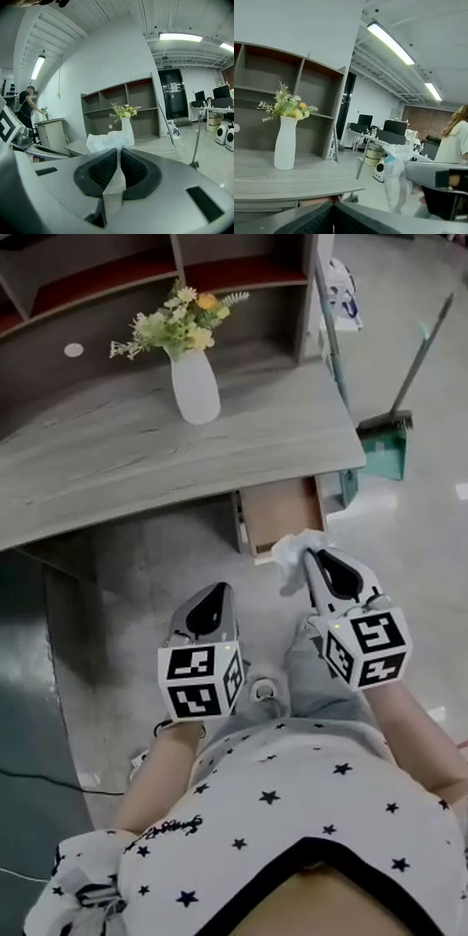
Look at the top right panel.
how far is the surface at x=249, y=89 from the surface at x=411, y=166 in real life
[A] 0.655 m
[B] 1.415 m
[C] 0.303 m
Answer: A
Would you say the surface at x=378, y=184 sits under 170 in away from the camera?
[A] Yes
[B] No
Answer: A
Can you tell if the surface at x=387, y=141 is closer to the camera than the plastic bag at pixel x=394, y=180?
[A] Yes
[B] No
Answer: B
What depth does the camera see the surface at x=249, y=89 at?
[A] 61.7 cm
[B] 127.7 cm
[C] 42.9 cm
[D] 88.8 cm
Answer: C
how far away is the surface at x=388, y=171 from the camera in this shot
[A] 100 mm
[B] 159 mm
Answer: B
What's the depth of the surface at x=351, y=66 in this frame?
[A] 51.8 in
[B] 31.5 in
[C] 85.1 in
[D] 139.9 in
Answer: D
